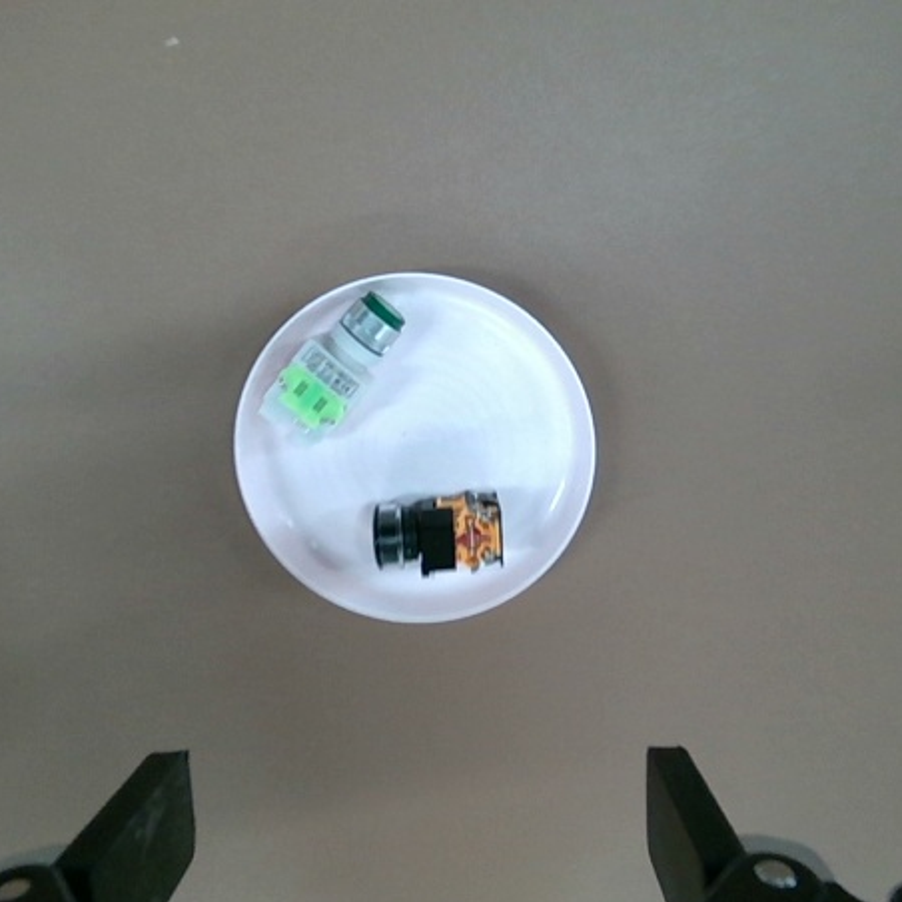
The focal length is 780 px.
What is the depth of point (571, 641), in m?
0.447
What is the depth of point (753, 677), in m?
0.453
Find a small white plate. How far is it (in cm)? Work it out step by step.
Location: (475, 404)
Edge pixels: (236, 448), (593, 448)
Size in the image = 593 − 236 = 357 px
Real size ≈ 18.4 cm
Depth = focal length × real size ÷ size in the image = 780 × 18.4 ÷ 357 = 40.2 cm
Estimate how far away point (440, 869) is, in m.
0.497
